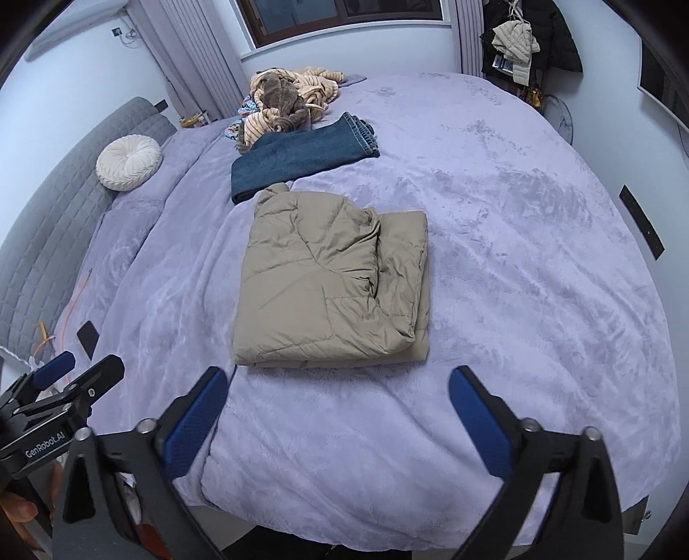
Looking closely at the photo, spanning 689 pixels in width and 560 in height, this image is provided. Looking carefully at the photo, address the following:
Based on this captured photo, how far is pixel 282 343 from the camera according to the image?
1.066 feet

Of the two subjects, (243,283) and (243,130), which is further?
(243,130)

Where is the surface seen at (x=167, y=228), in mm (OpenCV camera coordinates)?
(-539, -209, 698)

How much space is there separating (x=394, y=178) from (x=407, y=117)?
40.1 centimetres

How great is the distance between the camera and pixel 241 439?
35.9 cm

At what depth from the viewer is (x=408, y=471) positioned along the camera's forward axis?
11.20 inches

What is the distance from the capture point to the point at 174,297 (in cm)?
53.9

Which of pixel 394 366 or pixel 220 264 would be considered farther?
pixel 220 264

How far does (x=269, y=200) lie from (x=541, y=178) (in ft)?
2.156

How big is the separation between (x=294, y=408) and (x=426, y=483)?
22.4 cm

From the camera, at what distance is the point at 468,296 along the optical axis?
1.313 feet

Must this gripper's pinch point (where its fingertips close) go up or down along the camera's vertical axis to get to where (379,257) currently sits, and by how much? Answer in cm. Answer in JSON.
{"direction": "up", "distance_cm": 9.0}

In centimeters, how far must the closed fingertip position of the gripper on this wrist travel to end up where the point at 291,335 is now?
20.2

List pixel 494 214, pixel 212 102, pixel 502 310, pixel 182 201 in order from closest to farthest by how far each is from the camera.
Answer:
pixel 502 310 < pixel 494 214 < pixel 182 201 < pixel 212 102

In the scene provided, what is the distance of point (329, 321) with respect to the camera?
1.049 ft

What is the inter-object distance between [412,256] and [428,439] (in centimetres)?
25.3

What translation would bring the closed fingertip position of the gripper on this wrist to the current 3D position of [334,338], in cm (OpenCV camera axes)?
(-0.4, 1.6, 18.0)

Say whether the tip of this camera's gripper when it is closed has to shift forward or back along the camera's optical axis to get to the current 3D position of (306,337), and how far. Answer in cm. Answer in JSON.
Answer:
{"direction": "forward", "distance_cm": 18.6}

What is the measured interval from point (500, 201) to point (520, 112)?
1.985 ft

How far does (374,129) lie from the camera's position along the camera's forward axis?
738mm

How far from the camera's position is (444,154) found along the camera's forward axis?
0.611 metres

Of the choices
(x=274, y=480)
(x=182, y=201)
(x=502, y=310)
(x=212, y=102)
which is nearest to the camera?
(x=274, y=480)

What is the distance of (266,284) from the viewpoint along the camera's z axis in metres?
0.379

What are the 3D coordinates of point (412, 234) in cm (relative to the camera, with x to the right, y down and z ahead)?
(11.1, -8.8, 37.7)

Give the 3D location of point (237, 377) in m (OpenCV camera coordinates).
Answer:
(-0.175, 0.146, 0.429)

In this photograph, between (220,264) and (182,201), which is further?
(182,201)

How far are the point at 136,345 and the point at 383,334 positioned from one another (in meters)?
0.573
